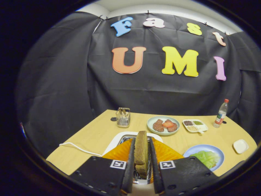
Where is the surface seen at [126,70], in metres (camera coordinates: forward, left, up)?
(0.759, 0.043, 0.279)

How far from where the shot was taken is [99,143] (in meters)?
0.341

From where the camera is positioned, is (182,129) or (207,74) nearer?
(182,129)

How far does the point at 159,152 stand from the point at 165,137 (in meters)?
0.369

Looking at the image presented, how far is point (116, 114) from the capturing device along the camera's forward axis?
48.6 centimetres

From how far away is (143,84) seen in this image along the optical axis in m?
0.752

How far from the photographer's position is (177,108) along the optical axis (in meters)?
0.725

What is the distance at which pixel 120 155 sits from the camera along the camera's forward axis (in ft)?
0.263

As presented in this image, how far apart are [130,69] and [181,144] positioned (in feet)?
2.422

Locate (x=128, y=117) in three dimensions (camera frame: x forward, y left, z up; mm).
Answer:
(489, 15, -124)

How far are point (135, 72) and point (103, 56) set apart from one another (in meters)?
0.390

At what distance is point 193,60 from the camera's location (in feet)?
1.950

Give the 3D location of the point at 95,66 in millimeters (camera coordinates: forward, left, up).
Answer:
(748, 353, 338)

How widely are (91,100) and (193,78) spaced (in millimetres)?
1027

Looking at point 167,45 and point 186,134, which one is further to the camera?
point 167,45

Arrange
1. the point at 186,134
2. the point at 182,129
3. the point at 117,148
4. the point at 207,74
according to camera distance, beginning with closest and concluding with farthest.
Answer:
the point at 117,148, the point at 186,134, the point at 182,129, the point at 207,74

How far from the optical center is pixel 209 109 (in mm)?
641

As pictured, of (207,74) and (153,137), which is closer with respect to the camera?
(153,137)

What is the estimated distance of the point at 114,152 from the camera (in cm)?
8.7

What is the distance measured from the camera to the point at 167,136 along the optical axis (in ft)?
1.285

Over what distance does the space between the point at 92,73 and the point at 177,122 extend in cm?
87.1

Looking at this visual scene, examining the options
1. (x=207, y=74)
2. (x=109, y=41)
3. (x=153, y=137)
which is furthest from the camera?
(x=109, y=41)

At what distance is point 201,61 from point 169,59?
1.173ft
